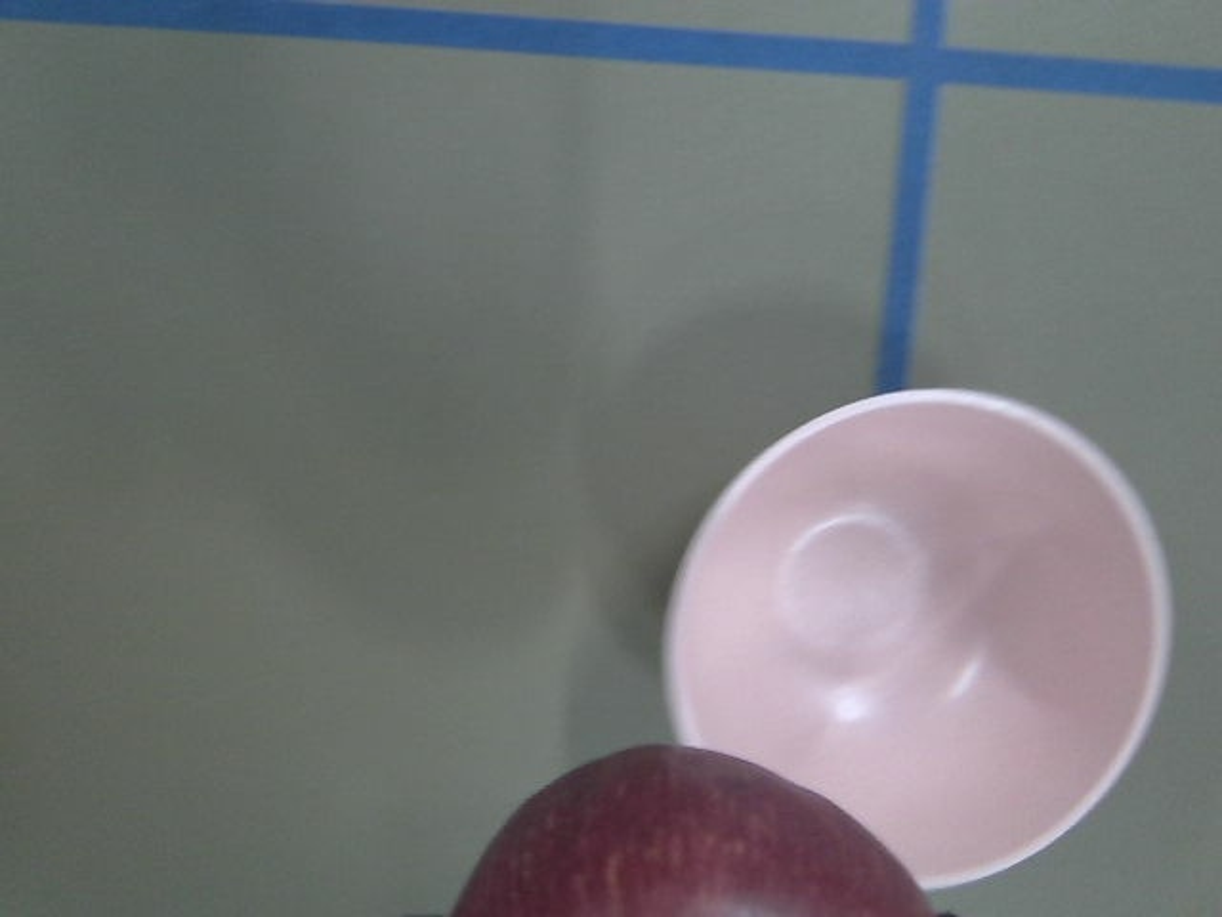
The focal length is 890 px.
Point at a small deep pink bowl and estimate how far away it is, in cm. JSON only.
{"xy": [919, 621], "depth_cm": 25.9}
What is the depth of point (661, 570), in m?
0.263
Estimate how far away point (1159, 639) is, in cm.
21.7
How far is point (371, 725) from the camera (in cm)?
26.4
